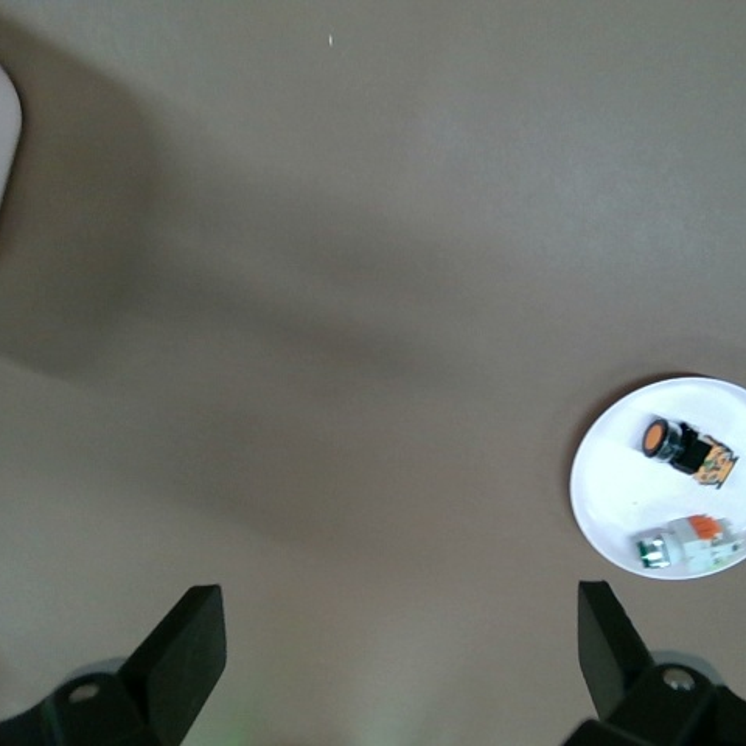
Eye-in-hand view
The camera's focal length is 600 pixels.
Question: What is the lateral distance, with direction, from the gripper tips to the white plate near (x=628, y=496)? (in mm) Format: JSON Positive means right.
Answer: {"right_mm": 178}

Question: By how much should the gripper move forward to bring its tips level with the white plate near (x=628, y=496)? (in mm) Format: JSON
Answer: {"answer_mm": 350}

